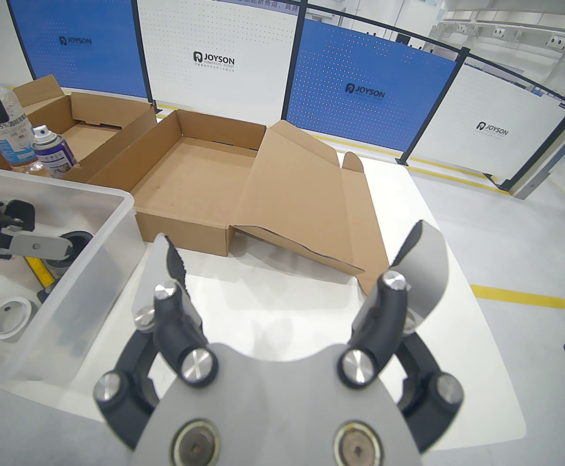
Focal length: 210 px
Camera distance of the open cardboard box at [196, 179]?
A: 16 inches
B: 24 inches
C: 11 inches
A
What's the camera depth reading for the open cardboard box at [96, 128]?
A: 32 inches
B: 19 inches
B
